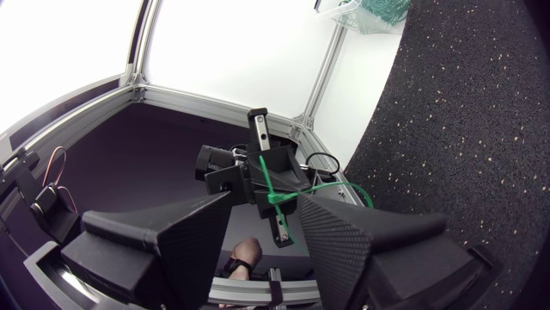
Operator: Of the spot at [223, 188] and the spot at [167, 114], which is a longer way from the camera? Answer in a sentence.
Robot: I think the spot at [167, 114].
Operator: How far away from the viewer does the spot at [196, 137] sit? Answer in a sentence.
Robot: The camera is 236.9 cm from the spot at [196, 137].
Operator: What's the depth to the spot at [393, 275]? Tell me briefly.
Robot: Around 3.2 cm.
